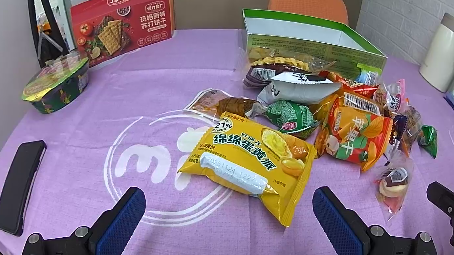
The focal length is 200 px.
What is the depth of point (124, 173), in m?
0.186
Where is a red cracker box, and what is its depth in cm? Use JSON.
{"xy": [112, 24], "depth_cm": 33.9}
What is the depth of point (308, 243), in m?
0.143
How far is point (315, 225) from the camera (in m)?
0.154
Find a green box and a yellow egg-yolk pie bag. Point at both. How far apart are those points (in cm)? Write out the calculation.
Green box: at (324, 45), depth ≈ 28.4 cm
Yellow egg-yolk pie bag: at (245, 156), depth ≈ 16.6 cm
Offset across the image ≈ 21.3 cm
Depth offset = 28.4 − 16.6 = 11.8 cm
Distance = √(offset across the image² + depth offset²) = √(21.3² + 11.8²) = 24.4 cm
